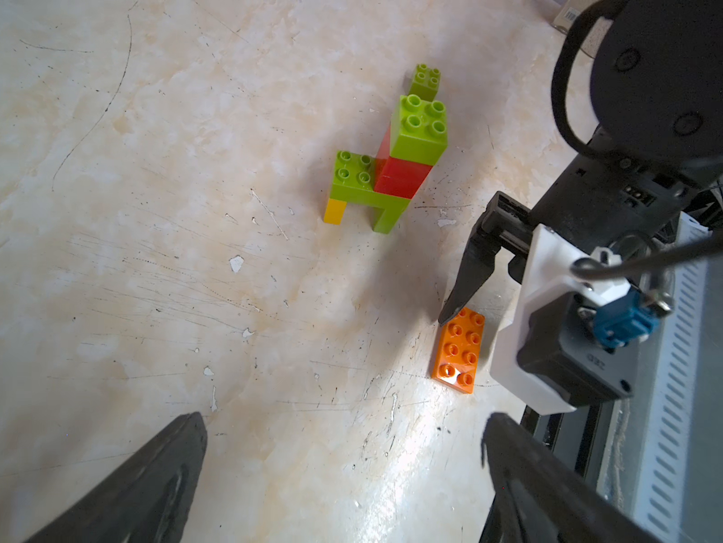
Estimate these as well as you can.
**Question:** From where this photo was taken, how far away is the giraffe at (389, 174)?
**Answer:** The giraffe at (389, 174) appears at a camera distance of 214 millimeters.

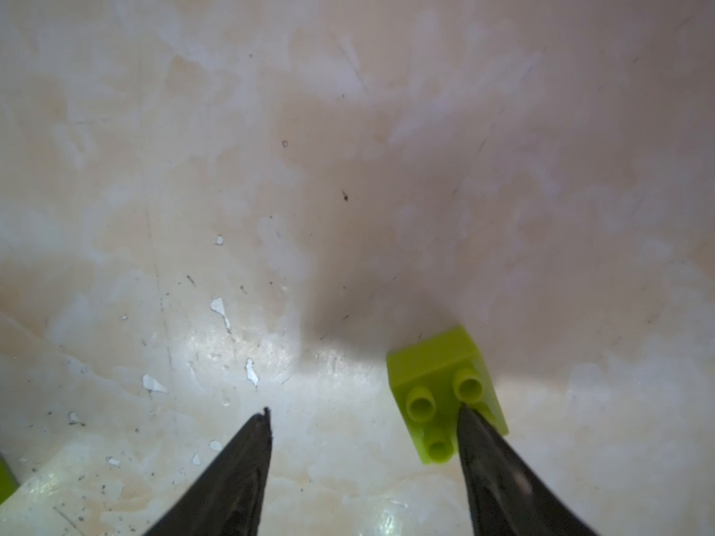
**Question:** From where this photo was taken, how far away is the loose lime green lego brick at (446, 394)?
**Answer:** The loose lime green lego brick at (446, 394) appears at a camera distance of 101 millimeters.

